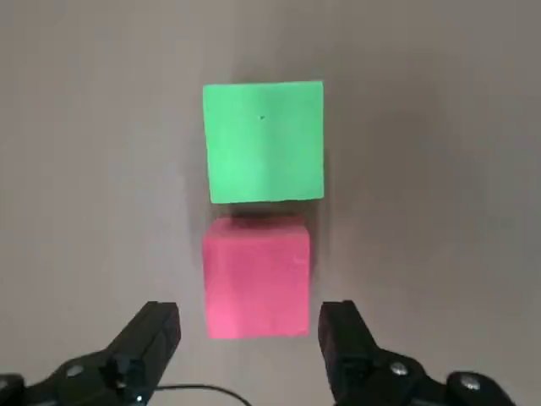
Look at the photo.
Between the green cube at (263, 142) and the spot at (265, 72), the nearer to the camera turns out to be the green cube at (263, 142).
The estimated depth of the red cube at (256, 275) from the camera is 18.1 centimetres.
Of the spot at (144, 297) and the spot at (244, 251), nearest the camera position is the spot at (244, 251).
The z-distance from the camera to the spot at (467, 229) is 23.6 centimetres.
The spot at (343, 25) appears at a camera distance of 21.0 centimetres.
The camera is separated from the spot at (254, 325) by 18.6 centimetres.
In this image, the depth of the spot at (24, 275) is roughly 23.4 centimetres.
